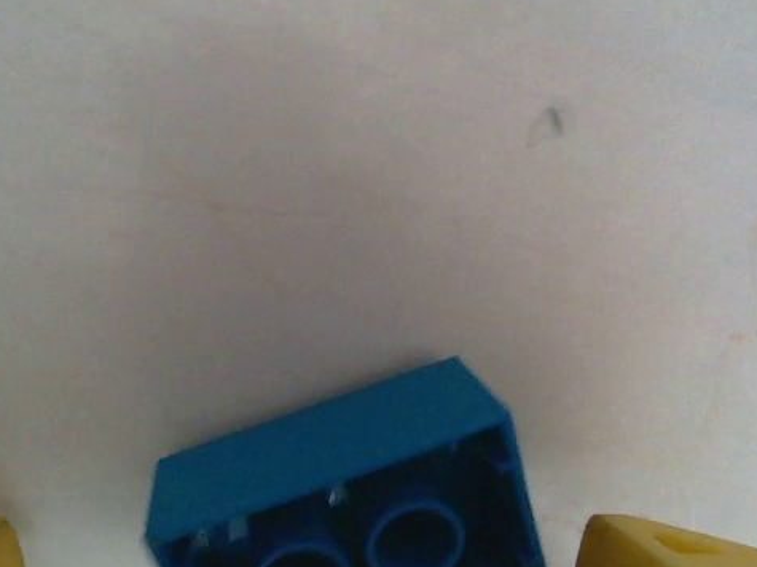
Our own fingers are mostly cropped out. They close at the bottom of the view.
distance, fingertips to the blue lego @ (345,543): 13 millimeters
